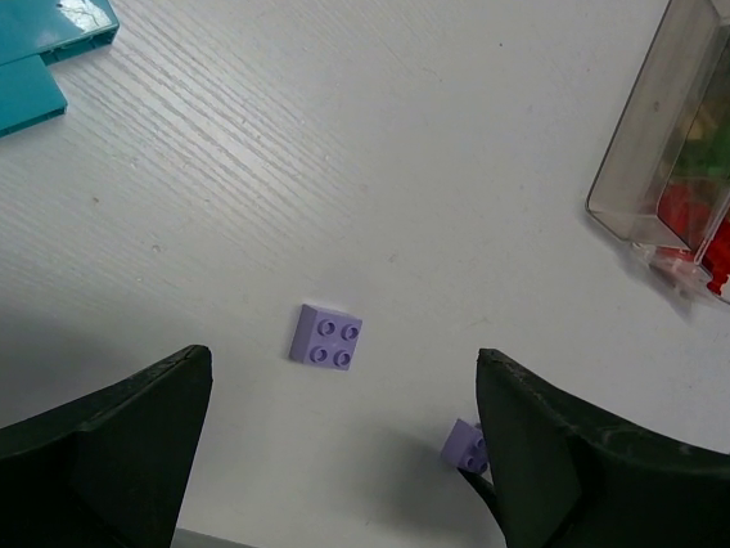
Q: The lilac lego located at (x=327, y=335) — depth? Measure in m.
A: 0.284 m.
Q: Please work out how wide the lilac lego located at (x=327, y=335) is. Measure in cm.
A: 3.5 cm.
